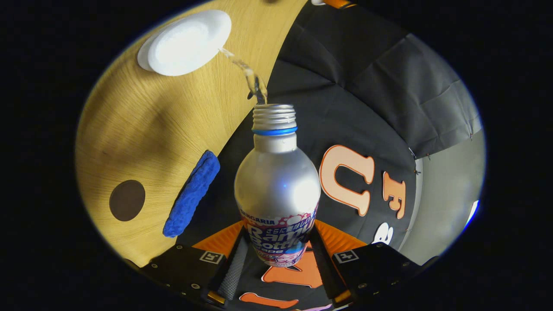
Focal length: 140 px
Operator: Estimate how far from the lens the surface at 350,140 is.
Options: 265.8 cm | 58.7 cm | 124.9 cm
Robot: 58.7 cm
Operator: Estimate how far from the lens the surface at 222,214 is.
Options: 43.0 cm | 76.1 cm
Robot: 43.0 cm
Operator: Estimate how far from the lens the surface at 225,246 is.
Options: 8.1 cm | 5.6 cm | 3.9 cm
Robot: 8.1 cm
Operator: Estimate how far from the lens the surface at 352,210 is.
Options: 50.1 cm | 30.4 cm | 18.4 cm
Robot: 50.1 cm
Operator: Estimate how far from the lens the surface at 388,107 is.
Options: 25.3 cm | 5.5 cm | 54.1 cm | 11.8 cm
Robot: 54.1 cm
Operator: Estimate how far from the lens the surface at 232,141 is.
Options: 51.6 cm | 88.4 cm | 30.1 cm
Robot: 51.6 cm
